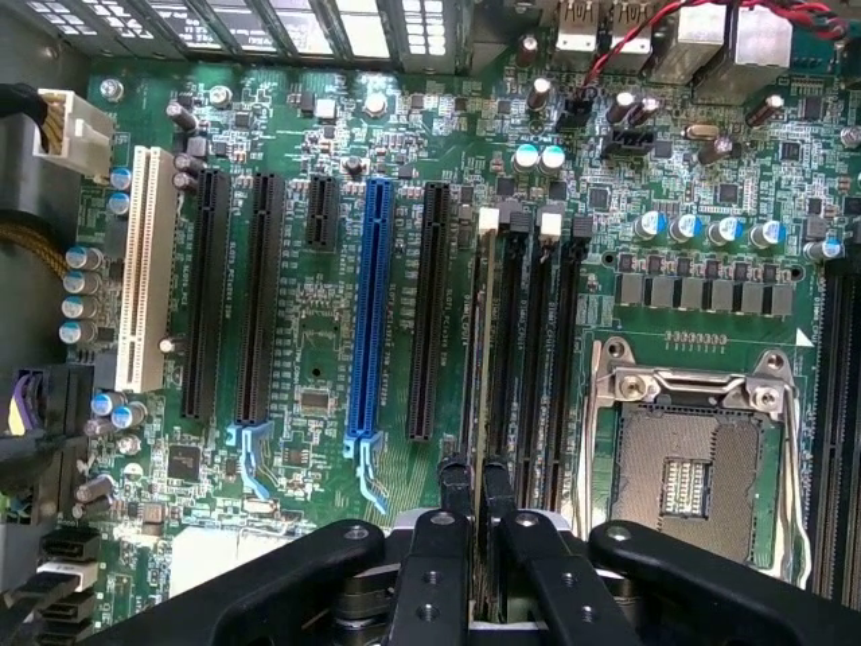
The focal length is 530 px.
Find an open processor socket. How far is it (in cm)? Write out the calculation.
Position in the image: (693, 464)
Opposite edges: (578, 451), (799, 467)
Size in the image = sqrt((799 - 578)**2 + (467 - 451)**2) = 222 px
Physical size ~ 7.6 cm
Distance = focal length * physical size / size in the image = 530 * 7.6 / 222 = 18.1 cm
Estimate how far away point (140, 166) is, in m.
0.181
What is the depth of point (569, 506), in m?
0.187
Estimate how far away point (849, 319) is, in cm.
18.2
